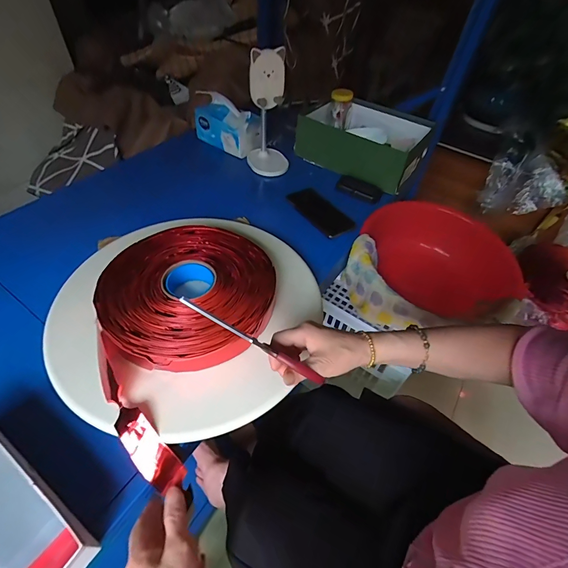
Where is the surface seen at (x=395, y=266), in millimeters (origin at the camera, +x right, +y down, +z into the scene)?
(304, -49, 879)

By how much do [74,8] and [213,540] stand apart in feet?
6.117

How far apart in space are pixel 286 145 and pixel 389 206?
0.340 m

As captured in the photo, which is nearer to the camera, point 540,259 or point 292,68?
point 540,259

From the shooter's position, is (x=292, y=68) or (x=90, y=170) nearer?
(x=90, y=170)

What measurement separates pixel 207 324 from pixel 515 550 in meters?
0.368

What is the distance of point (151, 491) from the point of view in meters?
0.372

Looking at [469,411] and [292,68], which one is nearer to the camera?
[469,411]

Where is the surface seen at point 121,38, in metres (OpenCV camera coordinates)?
(-0.624, -0.944, 1.240)

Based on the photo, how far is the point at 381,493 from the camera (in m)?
0.471

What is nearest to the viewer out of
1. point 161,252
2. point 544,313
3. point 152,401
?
point 152,401

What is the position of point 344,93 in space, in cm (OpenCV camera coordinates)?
(16.2, -51.0, 86.2)

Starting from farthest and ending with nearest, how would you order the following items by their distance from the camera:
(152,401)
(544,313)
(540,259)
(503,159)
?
1. (503,159)
2. (540,259)
3. (544,313)
4. (152,401)

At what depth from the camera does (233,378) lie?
43.3cm

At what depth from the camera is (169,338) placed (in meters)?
0.424

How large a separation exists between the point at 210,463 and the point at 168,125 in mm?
1017

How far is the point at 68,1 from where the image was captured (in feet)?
3.978

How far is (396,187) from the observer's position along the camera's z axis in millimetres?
764

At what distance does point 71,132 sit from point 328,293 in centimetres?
120.5

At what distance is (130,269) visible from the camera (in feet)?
1.630

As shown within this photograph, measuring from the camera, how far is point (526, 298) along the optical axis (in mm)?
1034

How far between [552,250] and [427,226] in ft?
2.347

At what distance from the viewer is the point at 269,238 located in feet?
2.044
